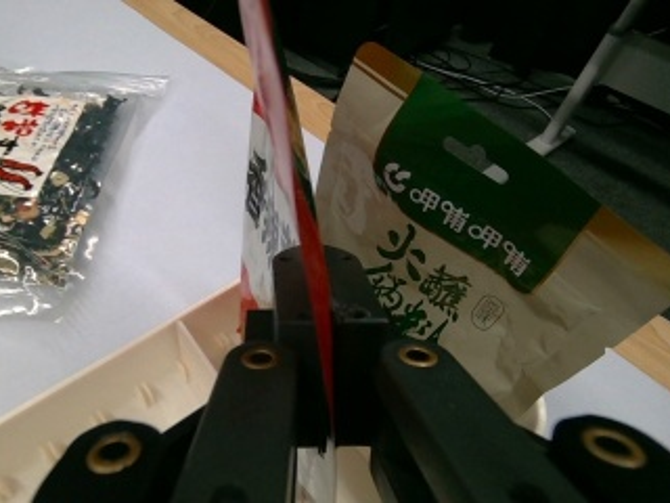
What's the z-distance of the spice bag @ (x=516, y=277) from the camera? Tell me briefly.
Answer:
Approximately 6.1 inches.
Along whichever side is longest, how long is the green label @ (x=463, y=177)? Tell me briefly.
Answer:
Best guess, 2.8 inches.
How far away does the green label @ (x=463, y=177) sit from the point where this was shot? Tell me briefly.
Answer:
Approximately 6.0 inches.
